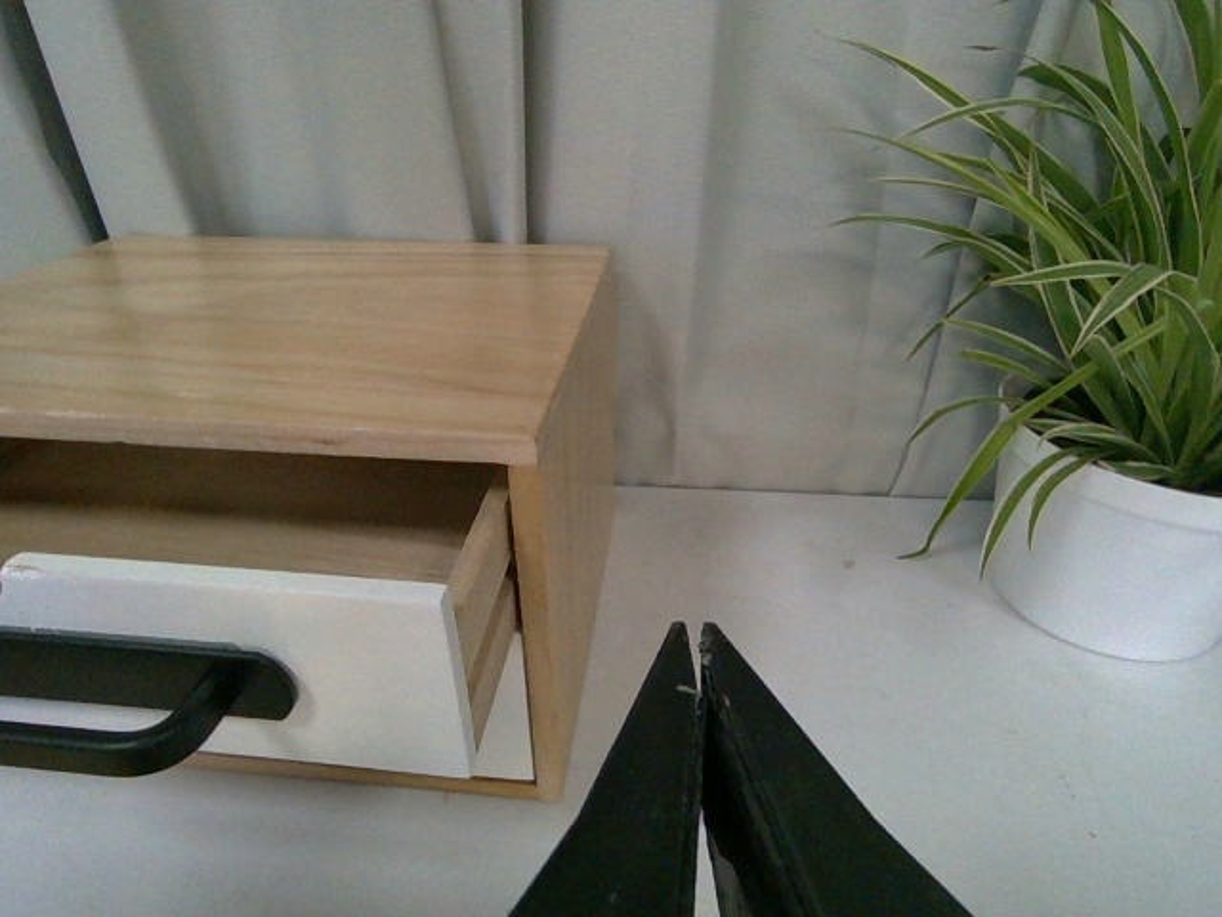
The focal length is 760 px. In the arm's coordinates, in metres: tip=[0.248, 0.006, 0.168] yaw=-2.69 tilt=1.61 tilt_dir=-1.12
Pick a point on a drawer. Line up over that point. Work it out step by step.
Drawer: at (289, 648)
Where the gripper would land: below the picture
Offset right in the picture ≈ -0.109 m
Offset up in the picture ≈ 0.102 m
Picture right, in the arm's axes = (cos(yaw), sin(yaw)) = (cos(-2.69), sin(-2.69)) = (-0.900, -0.436)
Picture up, in the arm's axes = (-sin(yaw), cos(yaw)) = (0.436, -0.900)
Move = offset right · picture right + offset up · picture up = -0.109 · (-0.900, -0.436) + 0.102 · (0.436, -0.900) = (0.143, -0.044) m
Target = tip + move = (0.248, 0.006) + (0.143, -0.044) = (0.391, -0.038) m
Distance to move = √(0.143² + (-0.044)²) = 0.150 m
Lined up to begin with (within 0.02 m)? 0.150 ≥ 0.02, so no
